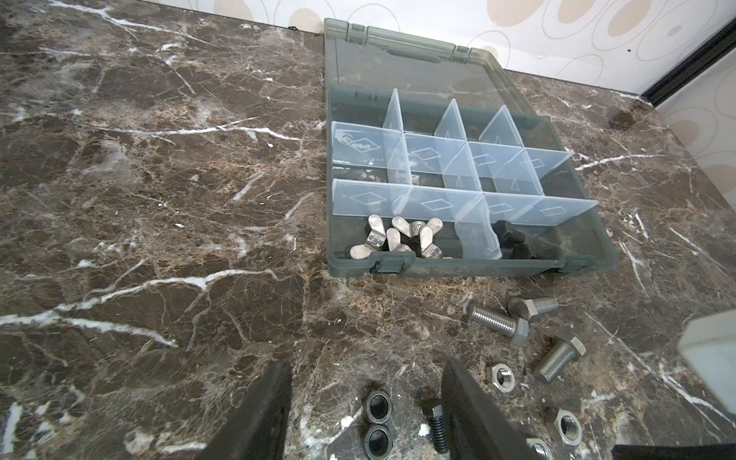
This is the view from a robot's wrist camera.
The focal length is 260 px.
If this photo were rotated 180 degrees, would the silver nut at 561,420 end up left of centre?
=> yes
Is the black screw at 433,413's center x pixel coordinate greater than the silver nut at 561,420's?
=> no
